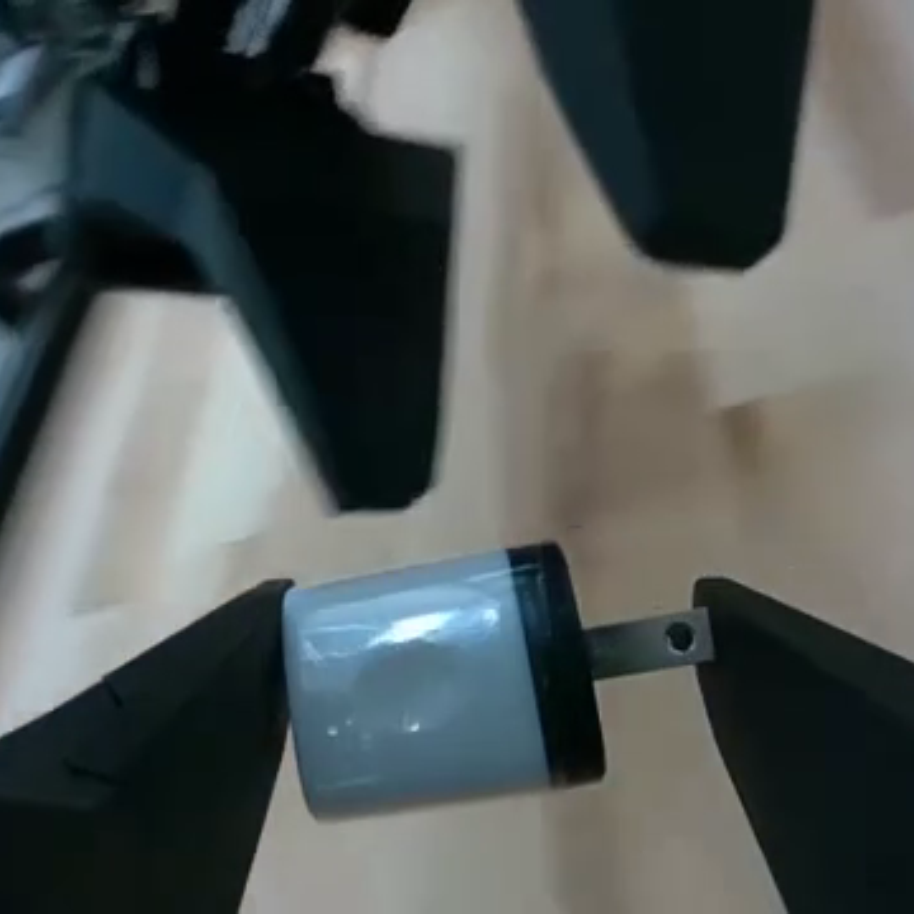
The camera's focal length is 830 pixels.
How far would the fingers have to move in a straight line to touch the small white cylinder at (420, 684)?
2.2 cm.
